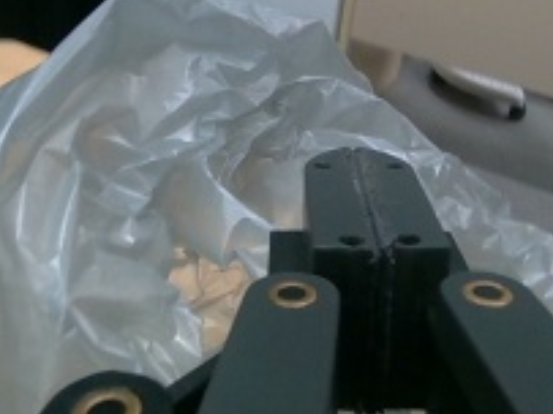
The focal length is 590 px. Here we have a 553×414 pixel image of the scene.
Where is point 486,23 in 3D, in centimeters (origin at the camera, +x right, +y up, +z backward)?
(48.9, 42.8, -132.7)

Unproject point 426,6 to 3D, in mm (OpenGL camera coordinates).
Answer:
(364, 486, -1387)

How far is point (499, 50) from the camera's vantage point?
134.6cm

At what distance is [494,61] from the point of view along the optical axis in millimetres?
1365

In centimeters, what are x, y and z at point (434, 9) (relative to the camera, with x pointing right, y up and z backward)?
(38.1, 47.6, -137.8)

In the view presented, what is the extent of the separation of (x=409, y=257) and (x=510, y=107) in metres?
1.952

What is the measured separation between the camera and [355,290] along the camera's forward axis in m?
0.082

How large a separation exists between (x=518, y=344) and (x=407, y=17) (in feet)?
4.853

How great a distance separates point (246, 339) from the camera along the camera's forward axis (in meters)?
0.065

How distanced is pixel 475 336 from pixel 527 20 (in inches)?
55.00

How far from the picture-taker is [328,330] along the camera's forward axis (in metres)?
0.065

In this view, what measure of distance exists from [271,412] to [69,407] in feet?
0.066

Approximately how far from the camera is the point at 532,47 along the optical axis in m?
1.301

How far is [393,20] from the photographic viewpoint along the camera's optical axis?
4.757ft

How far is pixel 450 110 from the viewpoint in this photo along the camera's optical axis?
1890mm

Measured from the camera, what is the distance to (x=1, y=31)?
171.2 cm
